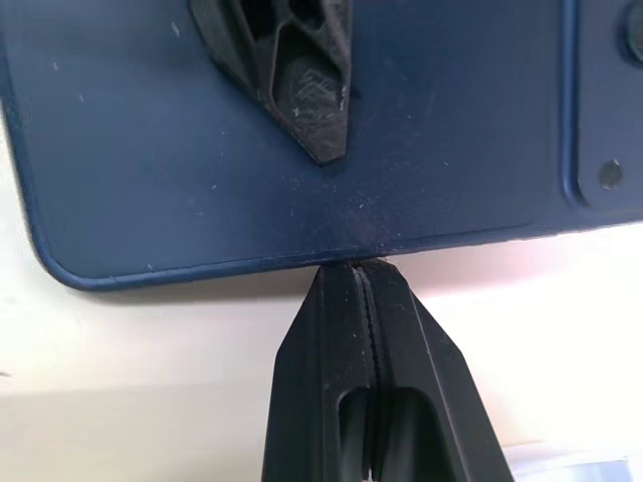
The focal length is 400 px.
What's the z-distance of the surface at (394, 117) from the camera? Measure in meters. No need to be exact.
About 0.09 m.
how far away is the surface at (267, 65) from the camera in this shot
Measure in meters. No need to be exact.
Around 0.08 m.
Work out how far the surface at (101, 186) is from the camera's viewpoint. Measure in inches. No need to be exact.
Roughly 3 in.
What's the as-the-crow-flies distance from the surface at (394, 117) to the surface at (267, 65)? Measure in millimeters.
It comes to 31 mm.
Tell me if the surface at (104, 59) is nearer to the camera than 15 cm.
yes
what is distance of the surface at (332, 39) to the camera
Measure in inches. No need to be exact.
I'd estimate 3 in.
